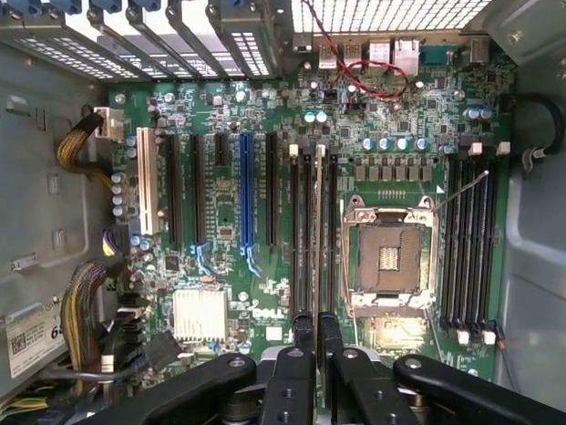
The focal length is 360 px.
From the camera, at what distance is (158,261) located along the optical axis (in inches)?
12.16

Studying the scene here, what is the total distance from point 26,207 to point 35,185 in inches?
0.61

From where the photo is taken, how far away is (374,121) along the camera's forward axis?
0.28m

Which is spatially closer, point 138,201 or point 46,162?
point 46,162

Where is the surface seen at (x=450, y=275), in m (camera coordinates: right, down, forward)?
(0.135, 0.051, 0.287)

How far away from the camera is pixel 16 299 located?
214 mm

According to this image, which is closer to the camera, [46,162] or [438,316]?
[46,162]

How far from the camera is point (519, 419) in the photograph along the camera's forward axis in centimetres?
7.5

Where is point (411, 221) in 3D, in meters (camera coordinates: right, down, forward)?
(0.103, 0.007, 0.287)

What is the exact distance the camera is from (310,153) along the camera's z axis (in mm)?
277

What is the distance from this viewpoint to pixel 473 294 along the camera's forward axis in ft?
0.94

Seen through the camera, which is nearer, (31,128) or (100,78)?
(31,128)

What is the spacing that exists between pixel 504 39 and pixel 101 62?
0.26m

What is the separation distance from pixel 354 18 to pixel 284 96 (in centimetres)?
8.3

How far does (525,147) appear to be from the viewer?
262mm

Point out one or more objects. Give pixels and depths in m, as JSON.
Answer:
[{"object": "empty processor socket", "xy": [390, 255], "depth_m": 0.291}, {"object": "motherboard", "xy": [221, 133], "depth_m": 0.287}]

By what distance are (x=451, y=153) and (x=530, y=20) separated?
0.341ft

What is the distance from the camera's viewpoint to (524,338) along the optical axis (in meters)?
0.26
